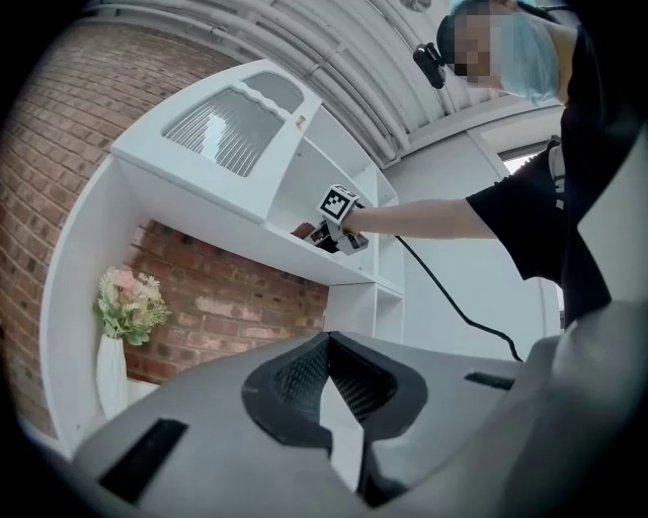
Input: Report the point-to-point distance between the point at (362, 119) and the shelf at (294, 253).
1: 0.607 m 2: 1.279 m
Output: 2
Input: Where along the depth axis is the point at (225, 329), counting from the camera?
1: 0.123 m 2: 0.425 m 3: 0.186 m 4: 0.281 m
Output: 2
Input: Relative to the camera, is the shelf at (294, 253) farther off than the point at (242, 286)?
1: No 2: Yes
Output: 1
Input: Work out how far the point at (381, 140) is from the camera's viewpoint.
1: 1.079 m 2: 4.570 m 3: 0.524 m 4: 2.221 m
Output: 1
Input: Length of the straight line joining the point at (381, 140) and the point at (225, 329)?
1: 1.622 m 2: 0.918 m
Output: 1
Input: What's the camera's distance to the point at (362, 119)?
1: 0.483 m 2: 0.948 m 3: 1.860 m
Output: 2
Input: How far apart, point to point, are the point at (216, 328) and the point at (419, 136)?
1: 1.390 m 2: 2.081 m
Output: 2
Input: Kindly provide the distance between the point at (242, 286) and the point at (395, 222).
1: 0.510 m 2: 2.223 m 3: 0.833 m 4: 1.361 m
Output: 1
